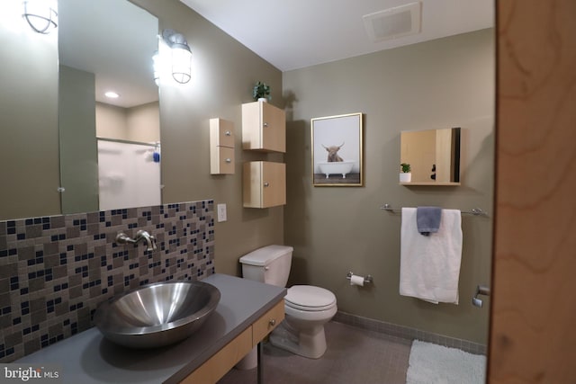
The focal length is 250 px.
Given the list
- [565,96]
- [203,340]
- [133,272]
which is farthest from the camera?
[133,272]

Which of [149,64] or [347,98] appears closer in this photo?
[149,64]

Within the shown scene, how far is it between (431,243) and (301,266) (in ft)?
4.08

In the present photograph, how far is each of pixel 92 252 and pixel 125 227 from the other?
175mm

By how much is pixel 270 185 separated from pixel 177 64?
43.0 inches

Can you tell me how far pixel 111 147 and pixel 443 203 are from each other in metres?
2.30

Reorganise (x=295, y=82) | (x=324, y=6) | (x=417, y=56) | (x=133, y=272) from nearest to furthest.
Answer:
(x=133, y=272), (x=324, y=6), (x=417, y=56), (x=295, y=82)

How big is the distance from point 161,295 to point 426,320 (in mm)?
2106

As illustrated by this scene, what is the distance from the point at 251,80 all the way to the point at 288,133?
0.67 m

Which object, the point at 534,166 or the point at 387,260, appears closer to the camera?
the point at 534,166

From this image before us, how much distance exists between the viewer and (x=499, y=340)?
1.18 feet

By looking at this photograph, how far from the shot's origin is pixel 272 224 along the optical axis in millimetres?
2533

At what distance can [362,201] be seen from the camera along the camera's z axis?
2354 millimetres

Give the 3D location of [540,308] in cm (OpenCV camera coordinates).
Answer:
(34, 16, 34)

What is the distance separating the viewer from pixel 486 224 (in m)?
1.95

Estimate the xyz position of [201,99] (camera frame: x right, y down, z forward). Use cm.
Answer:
(-59, -63, 172)

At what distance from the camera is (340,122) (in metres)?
2.40

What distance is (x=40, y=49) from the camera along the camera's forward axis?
1020 millimetres

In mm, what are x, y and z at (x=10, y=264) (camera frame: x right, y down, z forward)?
(-1009, 265, 919)

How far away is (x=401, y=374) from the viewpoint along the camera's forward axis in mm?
1814

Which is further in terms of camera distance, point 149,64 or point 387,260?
point 387,260

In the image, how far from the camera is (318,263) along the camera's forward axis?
2.57m

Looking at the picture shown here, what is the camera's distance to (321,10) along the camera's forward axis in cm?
169
